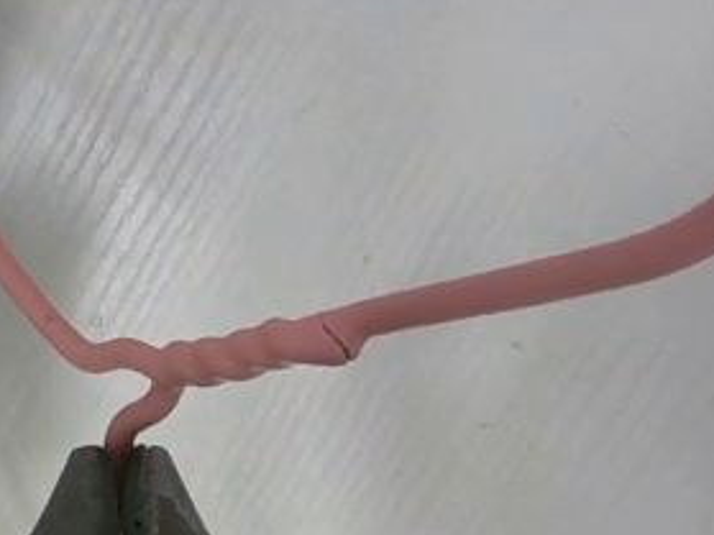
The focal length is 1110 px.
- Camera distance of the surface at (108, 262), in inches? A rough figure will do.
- That's 9 in.
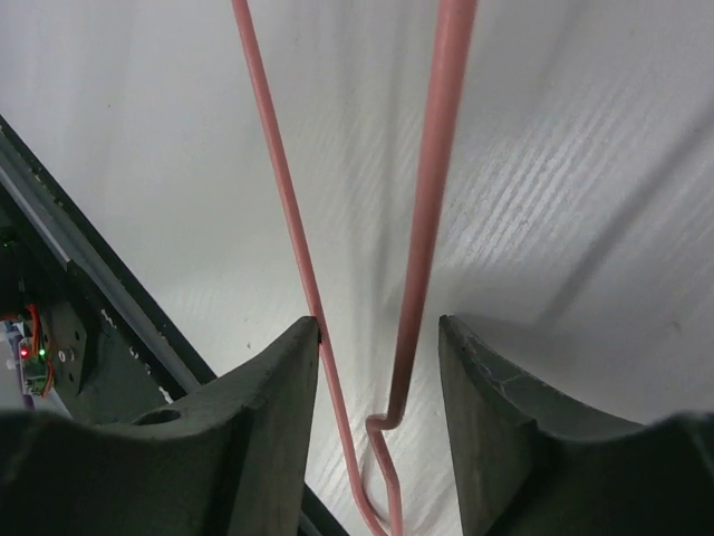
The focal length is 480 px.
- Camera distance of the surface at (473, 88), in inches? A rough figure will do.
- That's 5 in.
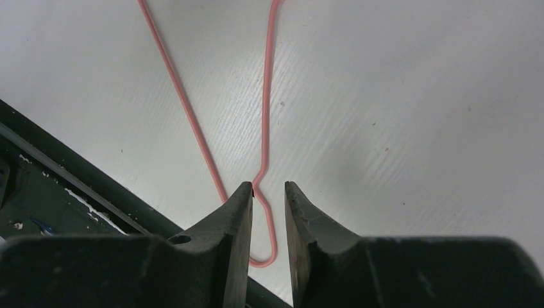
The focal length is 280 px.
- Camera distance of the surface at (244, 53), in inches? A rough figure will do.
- That's 9 in.
